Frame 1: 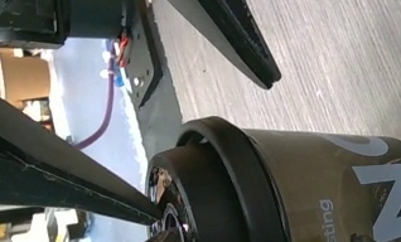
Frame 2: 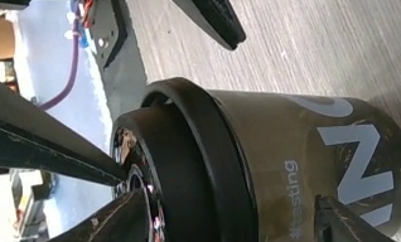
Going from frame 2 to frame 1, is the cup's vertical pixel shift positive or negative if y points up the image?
negative
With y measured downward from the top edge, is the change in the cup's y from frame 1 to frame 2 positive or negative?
negative
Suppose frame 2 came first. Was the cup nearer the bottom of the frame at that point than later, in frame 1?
no
